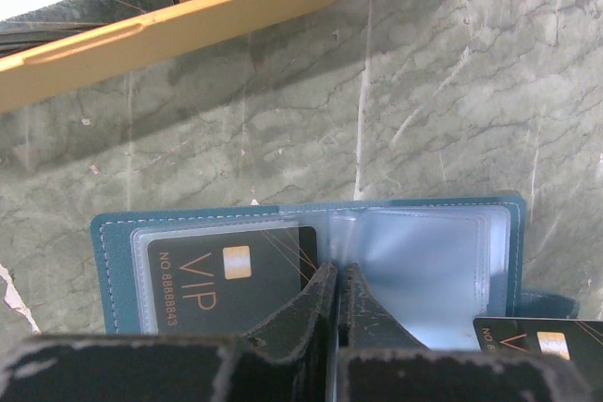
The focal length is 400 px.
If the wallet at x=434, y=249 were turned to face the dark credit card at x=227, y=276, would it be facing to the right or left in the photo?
Left
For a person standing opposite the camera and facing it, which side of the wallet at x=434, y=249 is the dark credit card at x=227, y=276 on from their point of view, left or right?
Right
